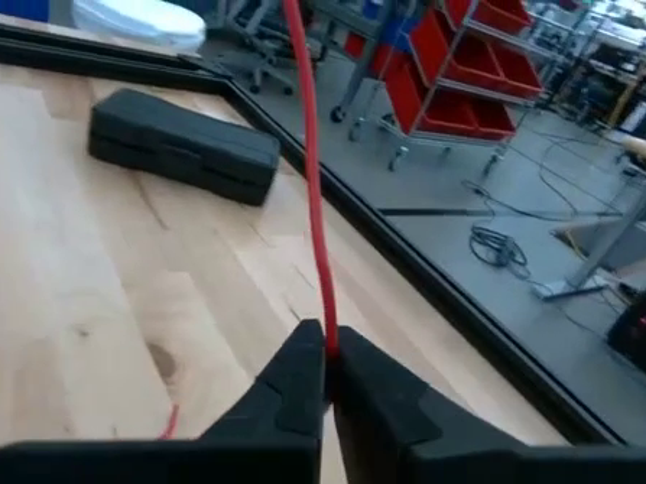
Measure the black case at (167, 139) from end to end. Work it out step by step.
True size: about 14.9 cm
Edges: (92, 117), (273, 172)
Size in the image = sqrt((273 - 92)^2 + (172 - 117)^2) = 189 px
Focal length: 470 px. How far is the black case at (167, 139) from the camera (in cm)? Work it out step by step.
Depth = focal length * true size / size in the image = 470 * 14.9 / 189 = 37.1 cm
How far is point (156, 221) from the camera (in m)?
0.341
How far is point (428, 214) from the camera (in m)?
2.528
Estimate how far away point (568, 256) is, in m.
2.686
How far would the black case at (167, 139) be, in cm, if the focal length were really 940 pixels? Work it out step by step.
Depth = focal length * true size / size in the image = 940 * 14.9 / 189 = 74.1 cm
